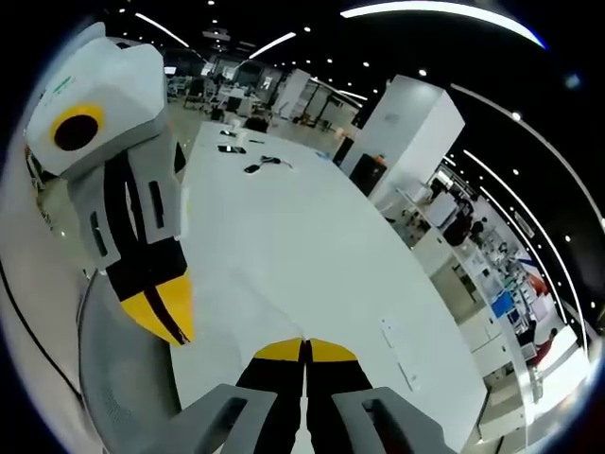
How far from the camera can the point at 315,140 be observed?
218.14 inches

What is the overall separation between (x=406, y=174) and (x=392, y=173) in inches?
12.67

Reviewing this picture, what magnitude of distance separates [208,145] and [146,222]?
1.105 m

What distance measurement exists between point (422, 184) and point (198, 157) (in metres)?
2.672

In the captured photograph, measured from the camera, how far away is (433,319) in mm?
721

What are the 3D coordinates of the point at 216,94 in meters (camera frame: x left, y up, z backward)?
(2.380, 4.087, -3.921)

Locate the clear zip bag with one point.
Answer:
(244,291)

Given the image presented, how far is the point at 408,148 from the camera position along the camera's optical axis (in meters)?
2.298

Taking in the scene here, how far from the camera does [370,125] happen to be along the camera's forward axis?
2861 mm

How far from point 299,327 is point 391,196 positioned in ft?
9.847

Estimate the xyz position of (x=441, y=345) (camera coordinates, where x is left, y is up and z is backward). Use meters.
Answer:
(-0.589, -0.433, -0.616)

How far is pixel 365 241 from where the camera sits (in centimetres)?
90.5

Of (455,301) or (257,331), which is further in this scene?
(455,301)

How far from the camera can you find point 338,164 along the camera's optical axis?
3.547 meters

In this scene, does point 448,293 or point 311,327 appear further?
point 448,293

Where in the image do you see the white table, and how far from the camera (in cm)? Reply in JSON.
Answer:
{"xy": [312, 236], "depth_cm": 74.1}

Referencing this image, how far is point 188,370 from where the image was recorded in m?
0.271

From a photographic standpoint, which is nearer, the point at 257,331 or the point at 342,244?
the point at 257,331

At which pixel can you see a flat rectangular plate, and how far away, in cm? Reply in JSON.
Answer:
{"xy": [397, 354], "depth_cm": 50.6}

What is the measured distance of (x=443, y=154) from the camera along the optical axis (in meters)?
2.553
